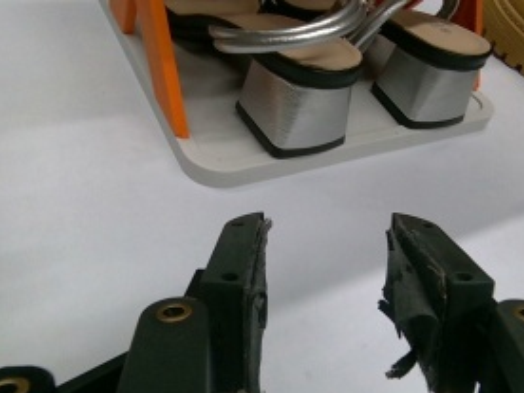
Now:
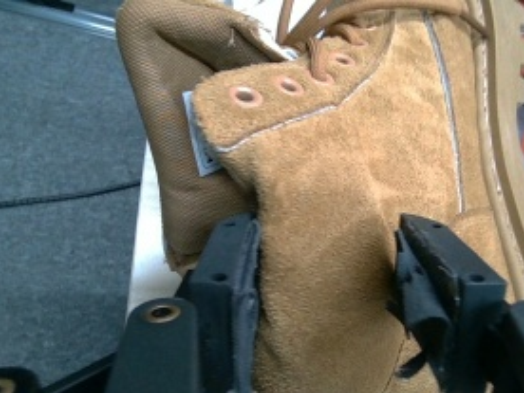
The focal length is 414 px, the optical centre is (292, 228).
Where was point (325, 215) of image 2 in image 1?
out of view
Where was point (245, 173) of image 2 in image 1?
out of view
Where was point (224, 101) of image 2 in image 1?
out of view
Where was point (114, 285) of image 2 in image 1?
out of view
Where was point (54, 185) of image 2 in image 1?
out of view
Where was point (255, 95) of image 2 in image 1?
out of view
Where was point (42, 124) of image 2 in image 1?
out of view
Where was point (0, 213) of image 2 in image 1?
out of view
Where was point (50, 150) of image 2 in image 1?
out of view
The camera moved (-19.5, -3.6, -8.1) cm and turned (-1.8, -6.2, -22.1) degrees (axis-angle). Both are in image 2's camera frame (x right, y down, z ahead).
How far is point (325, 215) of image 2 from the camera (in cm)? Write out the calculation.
In image 1: out of view, so can't triangulate
Depth ≈ 10.1 cm
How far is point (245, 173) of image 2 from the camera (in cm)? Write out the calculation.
In image 1: out of view, so can't triangulate
Depth ≈ 9.8 cm
